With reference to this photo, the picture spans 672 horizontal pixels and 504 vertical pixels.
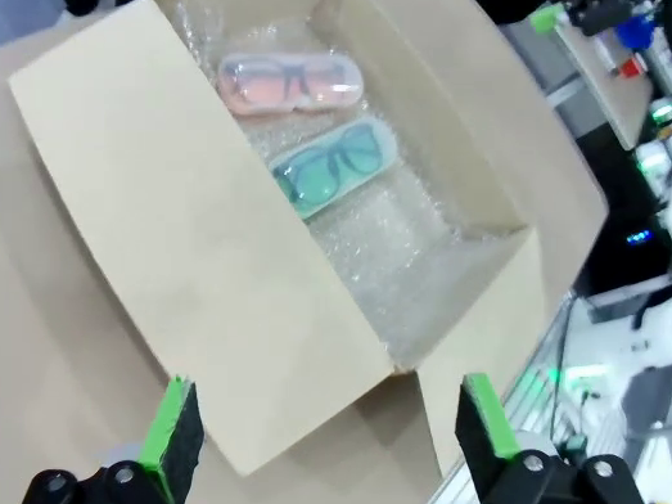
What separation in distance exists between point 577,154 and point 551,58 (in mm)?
2406

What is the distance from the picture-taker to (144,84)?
298 mm

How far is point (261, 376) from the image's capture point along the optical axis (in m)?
0.294

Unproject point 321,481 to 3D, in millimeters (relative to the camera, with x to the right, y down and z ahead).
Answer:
(-10, 198, 370)

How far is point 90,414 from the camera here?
0.952 ft

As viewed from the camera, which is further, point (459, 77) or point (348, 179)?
point (459, 77)

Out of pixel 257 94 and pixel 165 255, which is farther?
pixel 257 94

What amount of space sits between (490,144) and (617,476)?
2.109ft

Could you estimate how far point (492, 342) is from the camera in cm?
40.0

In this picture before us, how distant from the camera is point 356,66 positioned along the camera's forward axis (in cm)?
51.7

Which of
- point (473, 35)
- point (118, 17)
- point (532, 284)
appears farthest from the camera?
point (473, 35)

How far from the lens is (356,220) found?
0.468 m

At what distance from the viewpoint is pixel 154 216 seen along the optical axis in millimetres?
289

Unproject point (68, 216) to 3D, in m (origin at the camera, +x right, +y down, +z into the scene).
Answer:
(-0.210, -0.029, 0.325)

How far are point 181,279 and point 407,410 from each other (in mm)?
268

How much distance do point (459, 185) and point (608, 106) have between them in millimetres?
1417

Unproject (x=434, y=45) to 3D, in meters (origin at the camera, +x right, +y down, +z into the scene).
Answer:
(0.160, -0.326, 0.680)

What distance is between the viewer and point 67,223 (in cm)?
32.3

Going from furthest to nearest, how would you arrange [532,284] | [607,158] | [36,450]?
[607,158] > [532,284] > [36,450]

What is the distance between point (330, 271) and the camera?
31.5 cm

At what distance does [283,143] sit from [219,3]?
0.154m

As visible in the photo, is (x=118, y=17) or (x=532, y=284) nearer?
(x=118, y=17)

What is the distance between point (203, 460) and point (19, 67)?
38.0 centimetres
